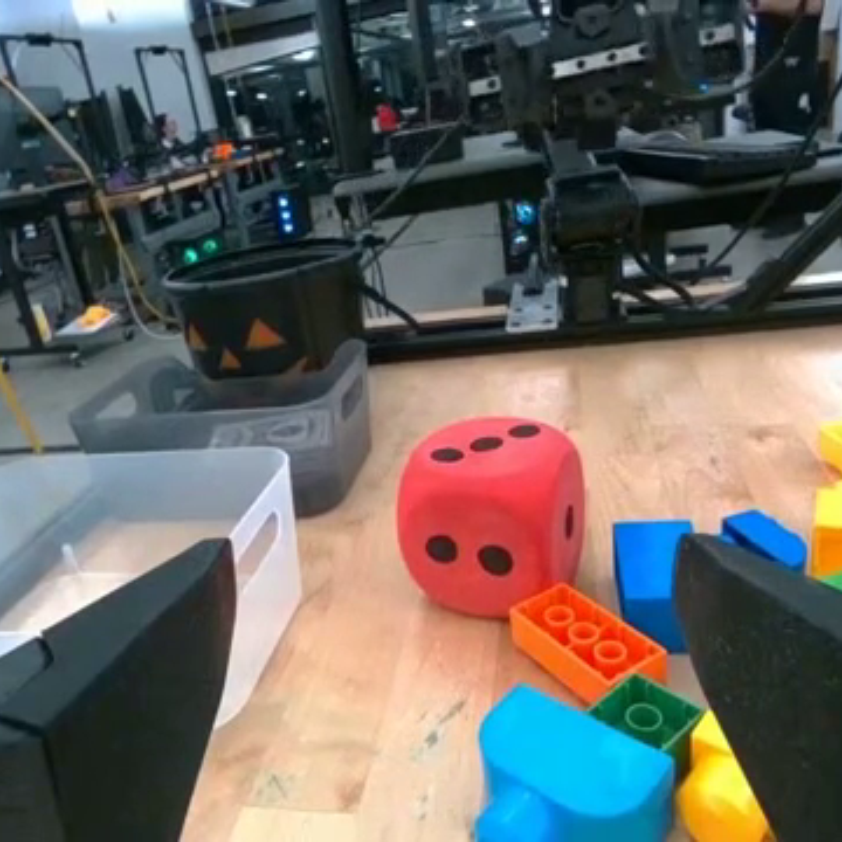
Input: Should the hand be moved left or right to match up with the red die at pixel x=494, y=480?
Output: right
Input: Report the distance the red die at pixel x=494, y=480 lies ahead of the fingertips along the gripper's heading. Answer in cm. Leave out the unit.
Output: 22.7
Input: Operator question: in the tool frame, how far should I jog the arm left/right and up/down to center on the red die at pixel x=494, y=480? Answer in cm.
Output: 4.3 to the right, 8.8 down
